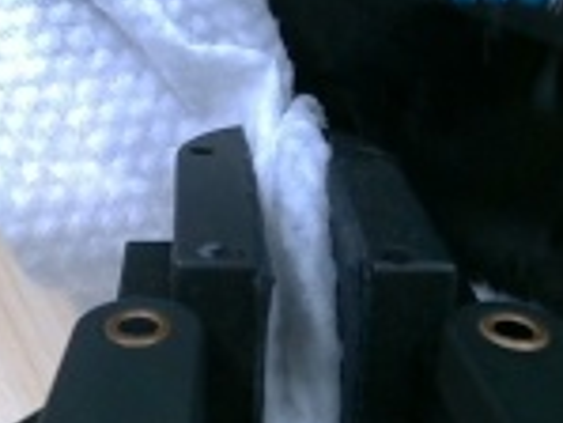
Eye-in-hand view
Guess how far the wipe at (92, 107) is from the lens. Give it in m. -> 0.09 m
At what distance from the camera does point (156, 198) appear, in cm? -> 10 cm
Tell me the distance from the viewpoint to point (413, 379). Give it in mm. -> 76 mm
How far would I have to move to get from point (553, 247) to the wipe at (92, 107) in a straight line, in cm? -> 5 cm
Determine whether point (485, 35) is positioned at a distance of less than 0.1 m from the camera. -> Yes
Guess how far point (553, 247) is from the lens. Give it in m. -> 0.09 m
